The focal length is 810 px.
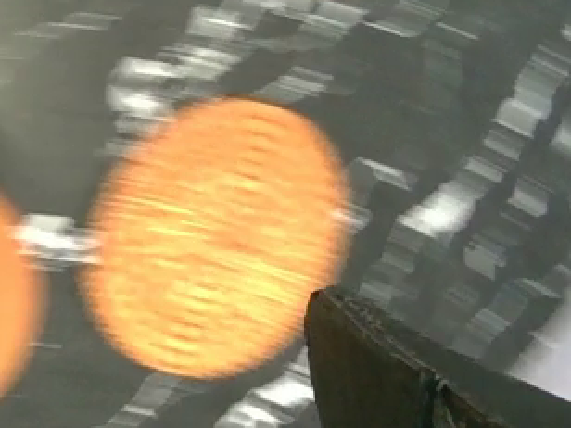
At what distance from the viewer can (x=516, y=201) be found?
0.373 meters

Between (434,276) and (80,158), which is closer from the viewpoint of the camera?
(80,158)

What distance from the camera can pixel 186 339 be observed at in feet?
0.912

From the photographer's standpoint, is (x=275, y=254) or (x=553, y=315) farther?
(x=553, y=315)

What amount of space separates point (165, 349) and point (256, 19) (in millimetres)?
115

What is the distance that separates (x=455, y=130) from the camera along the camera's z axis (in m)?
0.337

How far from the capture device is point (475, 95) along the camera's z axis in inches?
13.32

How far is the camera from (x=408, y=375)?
0.343 feet

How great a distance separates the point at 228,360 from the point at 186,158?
8.0 cm

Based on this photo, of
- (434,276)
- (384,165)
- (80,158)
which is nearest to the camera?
(80,158)

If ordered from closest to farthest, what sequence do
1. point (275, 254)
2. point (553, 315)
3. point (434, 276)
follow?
point (275, 254), point (434, 276), point (553, 315)

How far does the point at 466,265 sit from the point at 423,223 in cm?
3.6

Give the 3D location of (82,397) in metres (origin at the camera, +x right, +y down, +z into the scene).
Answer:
(-0.069, 0.062, 0.265)

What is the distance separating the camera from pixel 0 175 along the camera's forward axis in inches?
8.91

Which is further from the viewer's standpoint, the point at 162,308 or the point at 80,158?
the point at 162,308

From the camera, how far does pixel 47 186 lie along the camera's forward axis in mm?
236

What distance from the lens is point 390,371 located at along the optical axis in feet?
0.361

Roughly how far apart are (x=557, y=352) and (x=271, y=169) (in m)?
0.213

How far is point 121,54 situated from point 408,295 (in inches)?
6.60

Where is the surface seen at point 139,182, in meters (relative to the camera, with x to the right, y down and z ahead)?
(-0.047, -0.010, 0.253)

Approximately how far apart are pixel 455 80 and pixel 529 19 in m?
0.043

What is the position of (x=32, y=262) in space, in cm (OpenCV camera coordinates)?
(-7.8, 1.5, 24.0)

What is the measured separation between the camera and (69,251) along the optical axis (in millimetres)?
247
